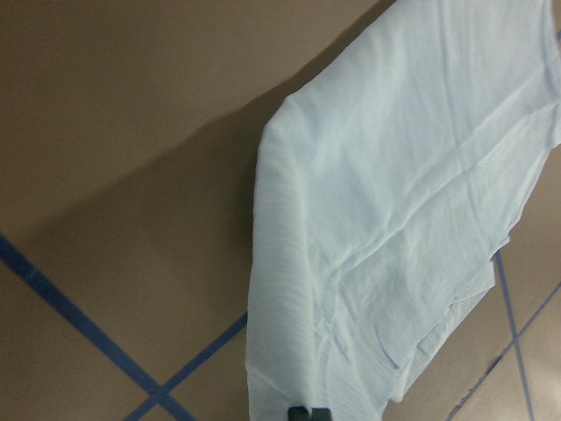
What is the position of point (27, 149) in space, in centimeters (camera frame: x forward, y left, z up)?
(23.2, 14.5, 3.6)

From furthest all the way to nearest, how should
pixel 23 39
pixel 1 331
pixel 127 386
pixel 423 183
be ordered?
pixel 423 183
pixel 127 386
pixel 1 331
pixel 23 39

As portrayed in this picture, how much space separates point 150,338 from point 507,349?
563 mm

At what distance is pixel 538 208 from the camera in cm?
55.8

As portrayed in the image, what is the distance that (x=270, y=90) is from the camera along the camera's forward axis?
30.3 centimetres

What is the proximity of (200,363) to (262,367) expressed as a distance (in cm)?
15.2

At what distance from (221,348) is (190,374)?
31 mm

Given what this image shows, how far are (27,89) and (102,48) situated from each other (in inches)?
1.86

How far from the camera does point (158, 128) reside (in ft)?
0.880

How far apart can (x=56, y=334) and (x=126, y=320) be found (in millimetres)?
43

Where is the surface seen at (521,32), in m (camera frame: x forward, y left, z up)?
(0.433, -0.257, 0.192)

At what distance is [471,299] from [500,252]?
75 millimetres

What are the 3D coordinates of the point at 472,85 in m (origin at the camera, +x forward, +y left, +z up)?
(0.404, -0.190, 0.126)

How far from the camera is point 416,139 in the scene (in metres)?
0.377

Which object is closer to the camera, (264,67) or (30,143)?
(30,143)

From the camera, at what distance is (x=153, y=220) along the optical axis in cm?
28.0

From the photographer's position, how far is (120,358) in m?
0.288

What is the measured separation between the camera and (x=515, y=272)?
56.8cm

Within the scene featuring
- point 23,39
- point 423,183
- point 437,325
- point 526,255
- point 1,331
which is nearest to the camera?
point 23,39

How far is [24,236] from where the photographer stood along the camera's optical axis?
9.52 inches

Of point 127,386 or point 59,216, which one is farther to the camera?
point 127,386

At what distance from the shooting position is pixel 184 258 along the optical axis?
298mm

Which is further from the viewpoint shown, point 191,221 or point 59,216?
point 191,221
